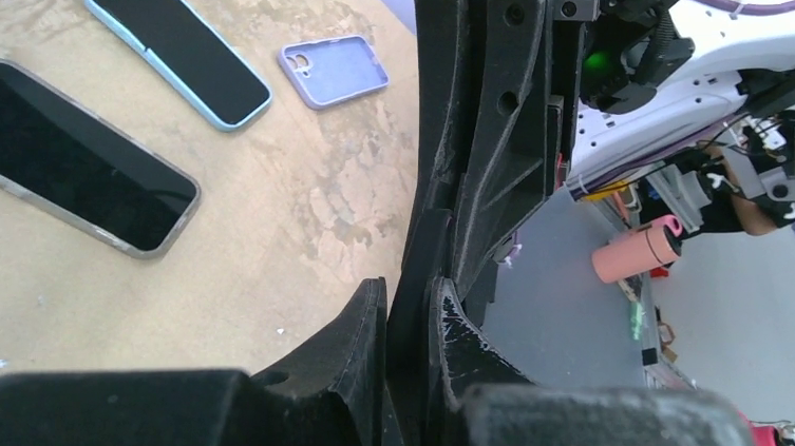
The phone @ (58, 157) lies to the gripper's left.
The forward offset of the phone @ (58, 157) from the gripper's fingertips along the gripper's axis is 6 inches.
